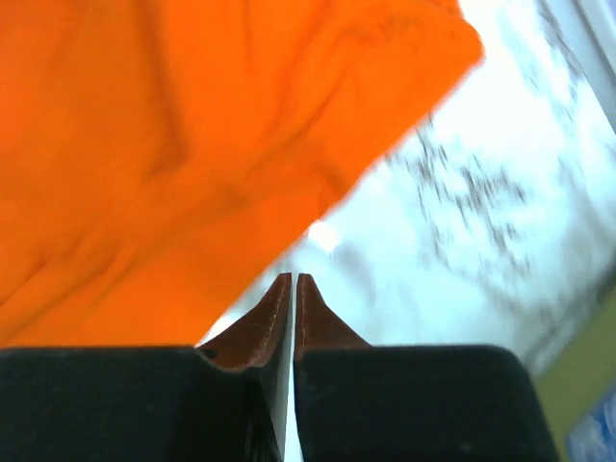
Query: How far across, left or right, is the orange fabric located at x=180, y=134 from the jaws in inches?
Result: Left 2.1 in
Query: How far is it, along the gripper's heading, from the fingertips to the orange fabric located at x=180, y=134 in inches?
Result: 2.7 in
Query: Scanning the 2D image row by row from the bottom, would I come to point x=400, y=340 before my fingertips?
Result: Yes
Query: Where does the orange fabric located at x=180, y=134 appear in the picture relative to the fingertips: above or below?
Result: Above
